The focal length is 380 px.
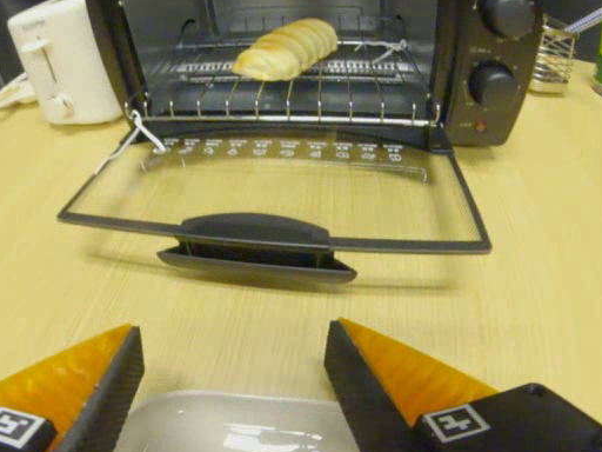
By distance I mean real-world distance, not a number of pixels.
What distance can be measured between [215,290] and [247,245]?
0.045 metres

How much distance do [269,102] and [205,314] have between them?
0.668ft

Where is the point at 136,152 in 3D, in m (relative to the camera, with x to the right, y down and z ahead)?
(-0.148, -0.076, 0.321)

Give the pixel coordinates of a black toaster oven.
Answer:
[494,47]

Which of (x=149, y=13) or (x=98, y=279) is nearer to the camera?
(x=98, y=279)

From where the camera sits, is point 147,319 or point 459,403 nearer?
point 459,403

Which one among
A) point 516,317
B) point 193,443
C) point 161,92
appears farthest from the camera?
point 161,92

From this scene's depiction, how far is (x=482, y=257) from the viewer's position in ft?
0.733

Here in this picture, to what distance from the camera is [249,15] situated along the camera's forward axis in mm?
398

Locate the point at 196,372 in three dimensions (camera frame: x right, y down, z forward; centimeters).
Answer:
(-5.0, 8.7, 17.9)

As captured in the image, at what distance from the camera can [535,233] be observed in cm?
23.2

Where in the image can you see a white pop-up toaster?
(61,61)

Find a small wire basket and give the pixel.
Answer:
(555,57)

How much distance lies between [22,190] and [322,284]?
29.3 cm

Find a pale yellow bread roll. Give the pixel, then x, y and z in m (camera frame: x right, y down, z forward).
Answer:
[285, 48], at (-0.007, -0.145, 0.250)

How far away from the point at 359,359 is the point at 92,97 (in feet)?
1.169

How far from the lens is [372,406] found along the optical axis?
9.9cm

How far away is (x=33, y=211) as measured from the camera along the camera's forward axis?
27.1cm

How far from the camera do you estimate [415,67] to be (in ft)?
0.987

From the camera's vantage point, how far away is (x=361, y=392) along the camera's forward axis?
0.357 ft

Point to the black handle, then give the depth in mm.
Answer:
[256,236], 193 mm

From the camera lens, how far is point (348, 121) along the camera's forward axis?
26.6 cm
